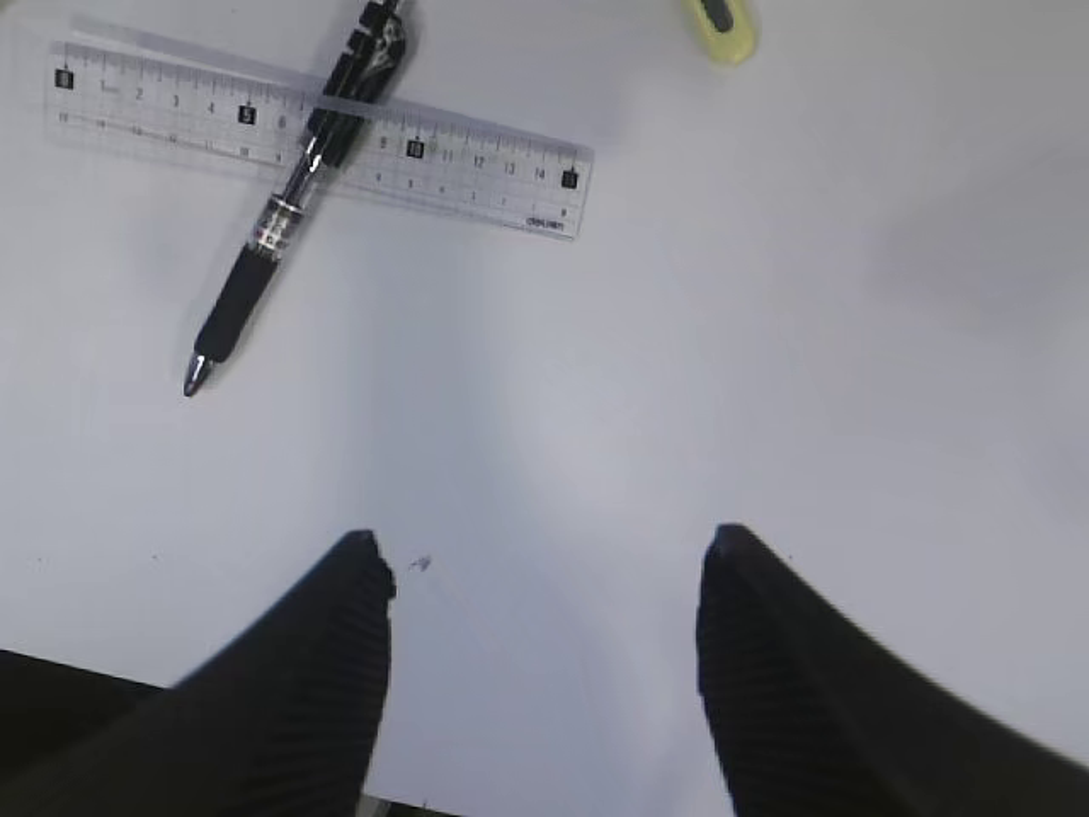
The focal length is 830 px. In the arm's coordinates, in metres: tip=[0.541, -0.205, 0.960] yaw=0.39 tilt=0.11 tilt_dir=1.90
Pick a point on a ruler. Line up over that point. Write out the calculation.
Ruler: pixel (429, 160)
Going straight down, the gripper lands at: (527, 297)
Gap right in the image ≈ -0.031 m
Gap up in the image ≈ 0.044 m
Image right, in the arm's axes = (cos(yaw), sin(yaw)) = (cos(0.39), sin(0.39)) = (0.925, 0.380)
Image up, in the arm's axes = (-sin(yaw), cos(yaw)) = (-0.380, 0.925)
Move = gap right * image right + gap up * image up = -0.031 * (0.925, 0.380) + 0.044 * (-0.380, 0.925) = (-0.045, 0.029) m
Target = tip + move = (0.541, -0.205) + (-0.045, 0.029) = (0.496, -0.176) m
Length of the move = sqrt((-0.045)^2 + 0.029^2) = 0.054 m
Already lined up (within 0.02 m)? 0.054 >= 0.02, so no
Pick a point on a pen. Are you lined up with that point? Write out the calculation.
Pen: pixel (368, 63)
Going straight down, the gripper lands at: (527, 297)
Gap right in the image ≈ -0.048 m
Gap up in the image ≈ 0.072 m
Image right, in the arm's axes = (cos(yaw), sin(yaw)) = (cos(0.39), sin(0.39)) = (0.925, 0.380)
Image up, in the arm's axes = (-sin(yaw), cos(yaw)) = (-0.380, 0.925)
Move = gap right * image right + gap up * image up = -0.048 * (0.925, 0.380) + 0.072 * (-0.380, 0.925) = (-0.072, 0.048) m
Target = tip + move = (0.541, -0.205) + (-0.072, 0.048) = (0.469, -0.157) m
Length of the move = sqrt((-0.072)^2 + 0.048^2) = 0.087 m
Lined up (within 0.02 m)? 0.087 >= 0.02, so no
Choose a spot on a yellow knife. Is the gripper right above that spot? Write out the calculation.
Yellow knife: pixel (735, 41)
Going straight down, the gripper lands at: (527, 297)
Gap right in the image ≈ 0.064 m
Gap up in the image ≈ 0.080 m
Image right, in the arm's axes = (cos(yaw), sin(yaw)) = (cos(0.39), sin(0.39)) = (0.925, 0.380)
Image up, in the arm's axes = (-sin(yaw), cos(yaw)) = (-0.380, 0.925)
Move = gap right * image right + gap up * image up = 0.064 * (0.925, 0.380) + 0.080 * (-0.380, 0.925) = (0.029, 0.098) m
Target = tip + move = (0.541, -0.205) + (0.029, 0.098) = (0.570, -0.107) m
Length of the move = sqrt(0.029^2 + 0.098^2) = 0.102 m
Lined up (within 0.02 m)? 0.102 >= 0.02, so no
